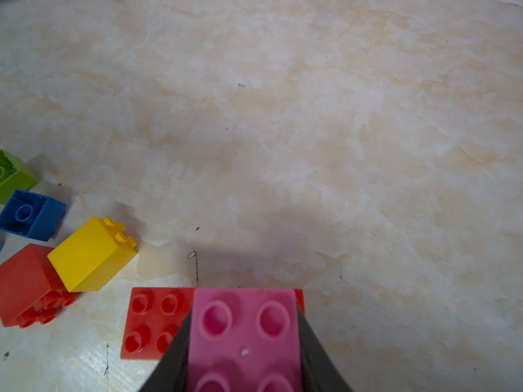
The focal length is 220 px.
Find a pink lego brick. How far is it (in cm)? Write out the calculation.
Pixel: (244, 351)
Edges: (190, 340), (298, 340)
Apparent span = 298 - 190 = 108 px
True span ≈ 3.2 cm
Depth = focal length · true span / apparent span = 220 · 3.2 / 108 = 6.5 cm
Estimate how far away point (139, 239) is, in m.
0.189
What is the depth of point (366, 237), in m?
0.188
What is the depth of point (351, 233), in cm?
19.0
